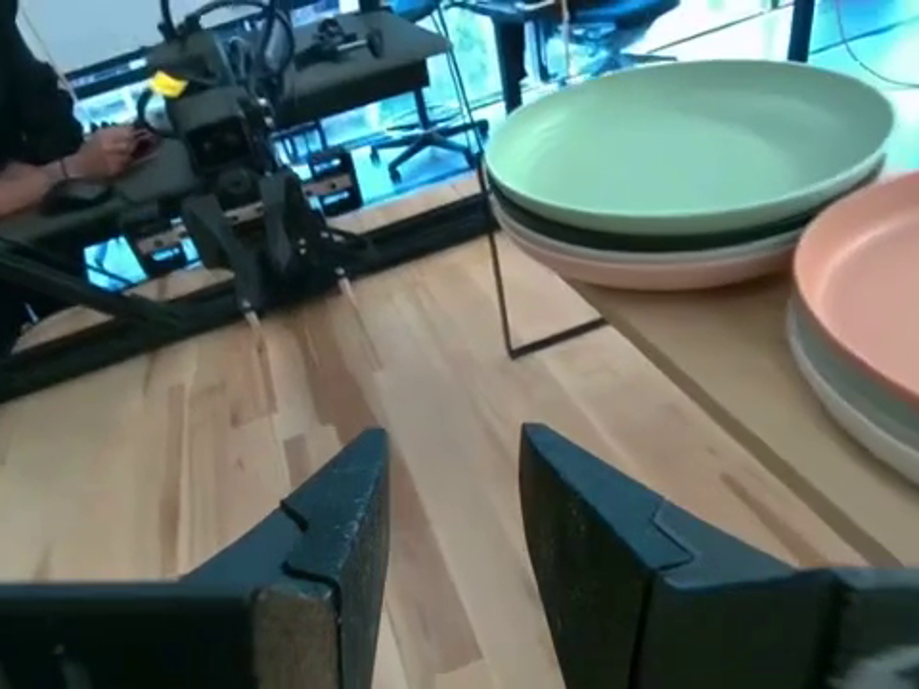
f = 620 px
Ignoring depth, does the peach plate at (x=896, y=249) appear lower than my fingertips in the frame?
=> No.
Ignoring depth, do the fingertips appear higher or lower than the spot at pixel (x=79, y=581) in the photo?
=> The fingertips are higher in the photo.
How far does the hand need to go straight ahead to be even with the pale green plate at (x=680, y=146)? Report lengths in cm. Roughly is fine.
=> Close to 29 cm.
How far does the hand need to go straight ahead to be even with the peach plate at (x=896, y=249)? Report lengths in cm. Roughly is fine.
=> Close to 16 cm.
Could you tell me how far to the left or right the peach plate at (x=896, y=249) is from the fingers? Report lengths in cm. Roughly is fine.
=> Roughly 20 cm to the right.
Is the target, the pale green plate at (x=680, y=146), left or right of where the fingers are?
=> Confirmed: right.
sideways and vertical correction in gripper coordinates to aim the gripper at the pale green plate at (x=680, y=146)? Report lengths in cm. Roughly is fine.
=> The gripper should go 16 cm to the right and 4 cm up.
